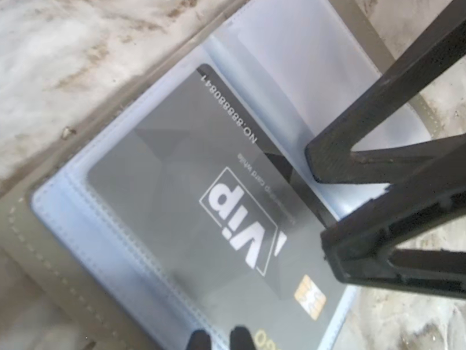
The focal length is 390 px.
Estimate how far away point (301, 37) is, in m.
0.17
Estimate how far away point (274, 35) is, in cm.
15.8
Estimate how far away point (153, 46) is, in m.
0.13
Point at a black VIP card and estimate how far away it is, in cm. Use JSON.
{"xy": [198, 183], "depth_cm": 12.4}
